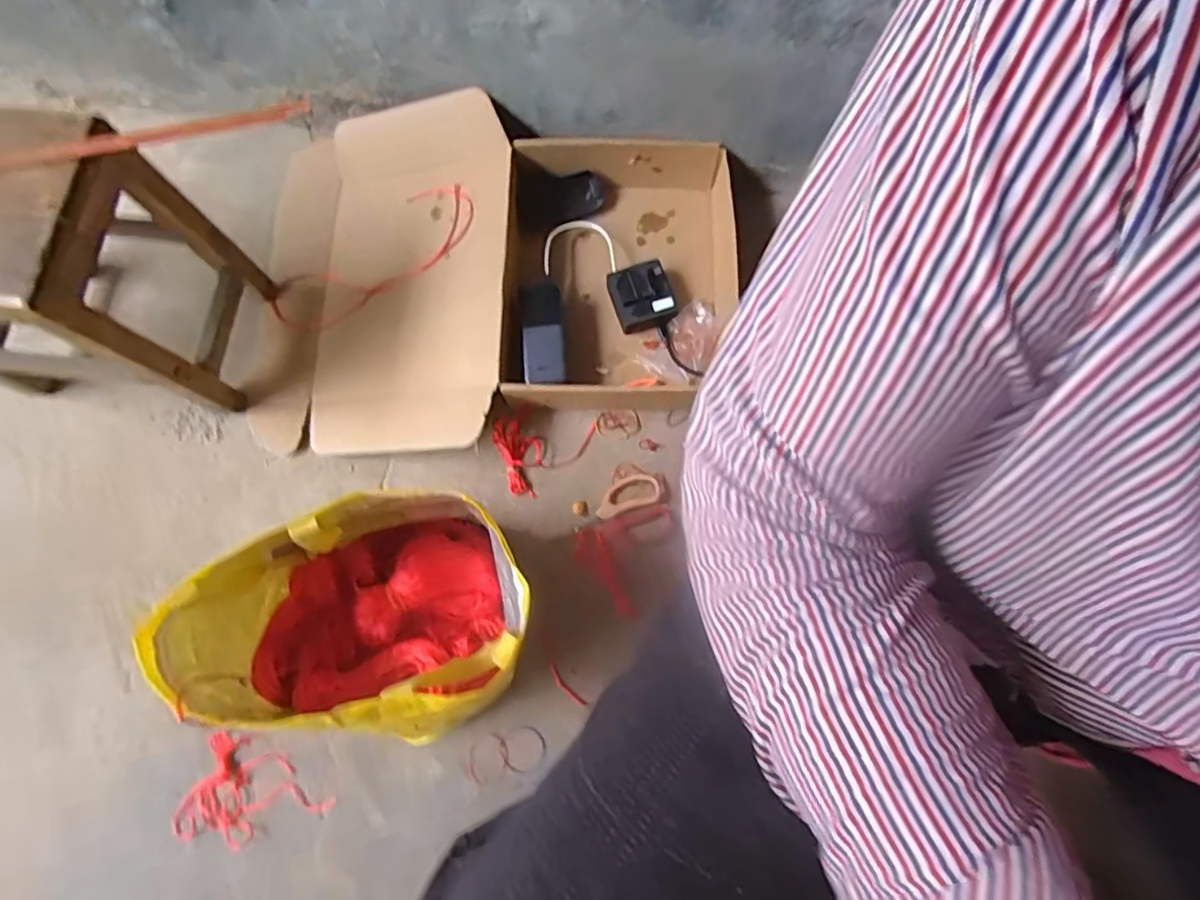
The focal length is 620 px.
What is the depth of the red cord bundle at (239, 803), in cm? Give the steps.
Edge pixels: (208, 744), (334, 803)
Physical span ≈ 14.7 cm
Apparent span = sqrt((334 - 208)^2 + (803 - 744)^2) = 139 px
Depth = focal length * physical span / apparent span = 620 * 14.7 / 139 = 65.6 cm
